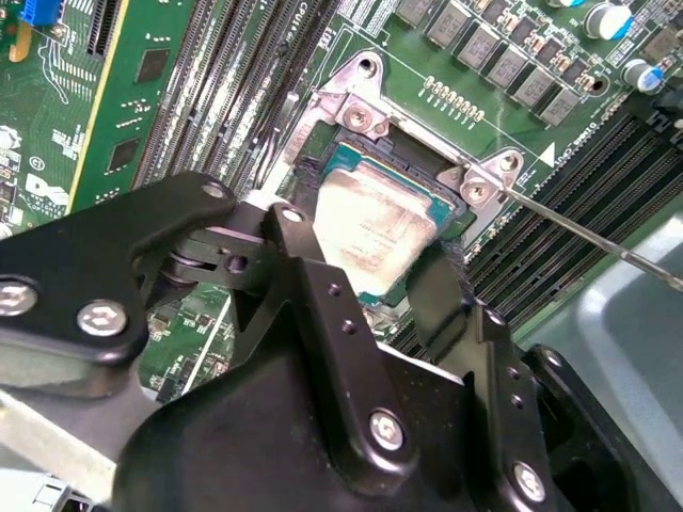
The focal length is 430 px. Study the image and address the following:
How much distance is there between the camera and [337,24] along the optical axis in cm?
11.9

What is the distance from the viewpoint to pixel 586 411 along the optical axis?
9.7 cm

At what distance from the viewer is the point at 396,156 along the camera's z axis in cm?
13.8

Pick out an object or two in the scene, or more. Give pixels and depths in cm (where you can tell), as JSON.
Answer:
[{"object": "cpu", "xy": [375, 220], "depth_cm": 14.5}, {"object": "thin wire locking lever", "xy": [598, 240]}]

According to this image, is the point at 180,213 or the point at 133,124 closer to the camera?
the point at 180,213

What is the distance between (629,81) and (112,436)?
0.152 m

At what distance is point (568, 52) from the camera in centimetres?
12.0

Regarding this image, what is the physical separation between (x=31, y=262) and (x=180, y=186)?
4.0 cm

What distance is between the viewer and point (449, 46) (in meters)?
0.116

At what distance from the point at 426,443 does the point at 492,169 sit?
0.319ft

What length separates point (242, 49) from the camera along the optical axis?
0.123 meters

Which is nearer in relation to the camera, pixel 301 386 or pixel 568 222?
pixel 301 386

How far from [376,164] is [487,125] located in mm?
37

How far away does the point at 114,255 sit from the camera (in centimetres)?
7.2

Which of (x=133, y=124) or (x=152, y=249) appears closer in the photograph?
(x=152, y=249)

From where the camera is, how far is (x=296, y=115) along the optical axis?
0.133m

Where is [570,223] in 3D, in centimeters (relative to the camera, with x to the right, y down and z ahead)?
(6.1, -0.8, 11.1)

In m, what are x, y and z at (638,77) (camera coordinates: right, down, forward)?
(0.083, -0.049, 0.117)
